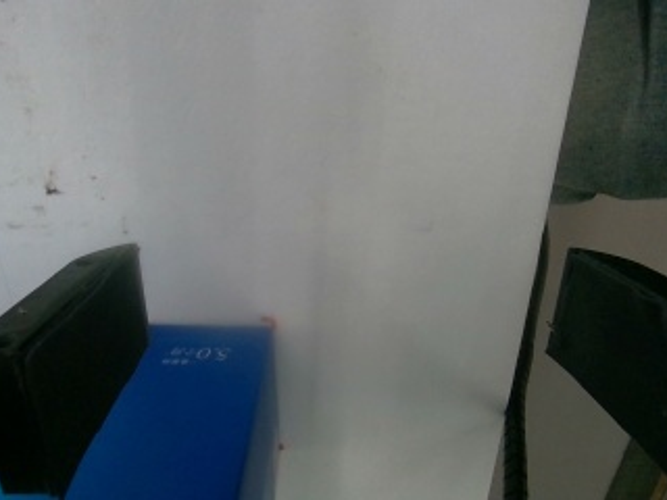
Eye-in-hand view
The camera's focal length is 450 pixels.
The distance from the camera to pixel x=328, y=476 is 30.3 centimeters.
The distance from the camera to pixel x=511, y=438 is 28.4 centimeters.
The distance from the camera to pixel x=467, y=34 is 20.5 centimeters.
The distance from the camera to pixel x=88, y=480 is 15.8 centimeters.
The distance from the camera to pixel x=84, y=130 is 21.5 centimeters.
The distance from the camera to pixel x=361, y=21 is 20.2 centimeters.
